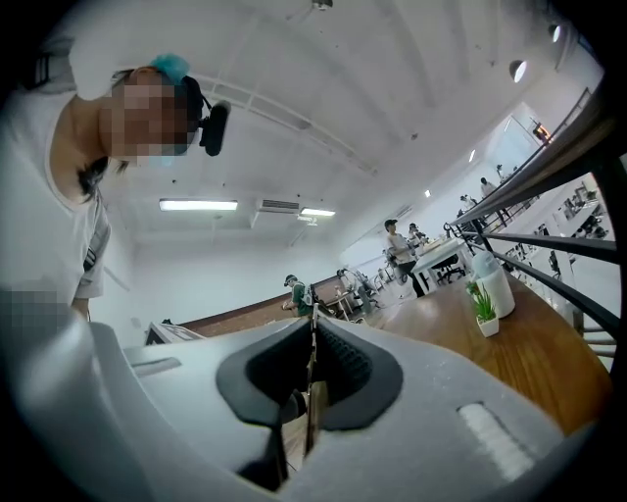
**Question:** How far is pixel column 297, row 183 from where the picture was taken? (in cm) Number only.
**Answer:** 313.4

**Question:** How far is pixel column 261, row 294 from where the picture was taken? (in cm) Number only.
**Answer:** 319.0

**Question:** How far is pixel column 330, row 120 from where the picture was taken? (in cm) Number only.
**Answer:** 216.0

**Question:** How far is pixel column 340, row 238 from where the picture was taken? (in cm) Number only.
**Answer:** 506.4

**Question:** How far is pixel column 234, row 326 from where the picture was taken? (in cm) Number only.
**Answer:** 252.9

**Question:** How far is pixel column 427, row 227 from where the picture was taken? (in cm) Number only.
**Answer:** 507.0

